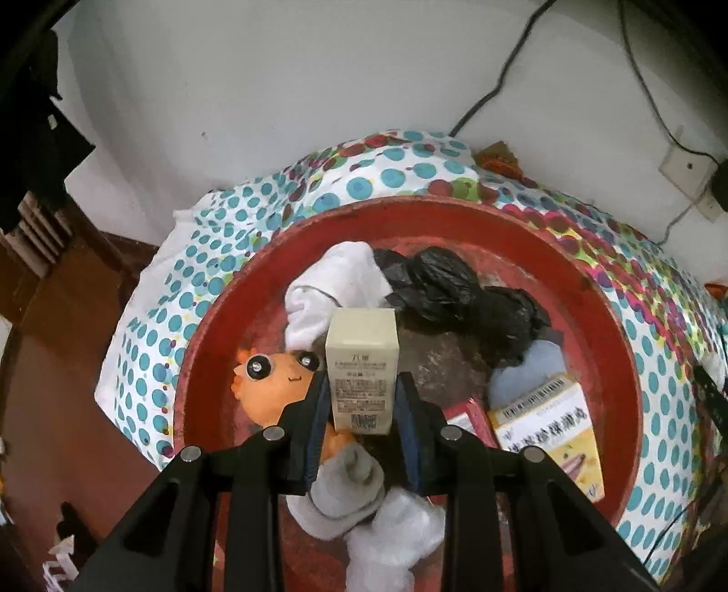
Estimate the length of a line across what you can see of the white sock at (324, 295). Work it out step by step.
Real span ≈ 6.7 cm
Edges: (287, 317), (378, 265)
Span in pixels = √((378 − 287)² + (317 − 265)²) = 105 px
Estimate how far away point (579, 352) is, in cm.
18.7
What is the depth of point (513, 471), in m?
0.062
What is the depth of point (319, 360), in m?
0.160
